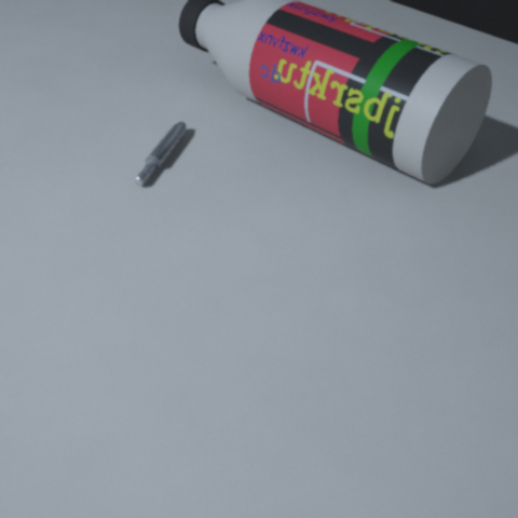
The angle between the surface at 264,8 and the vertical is 65 degrees.
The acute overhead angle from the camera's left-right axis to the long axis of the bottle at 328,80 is 44 degrees.
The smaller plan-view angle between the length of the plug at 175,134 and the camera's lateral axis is 77 degrees.
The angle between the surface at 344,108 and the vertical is 1 degree.
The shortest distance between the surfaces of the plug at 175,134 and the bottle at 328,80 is 4.1 centimetres.
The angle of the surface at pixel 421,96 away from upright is 37 degrees.
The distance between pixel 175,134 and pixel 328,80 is 7.8 centimetres.
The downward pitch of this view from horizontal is 38 degrees.
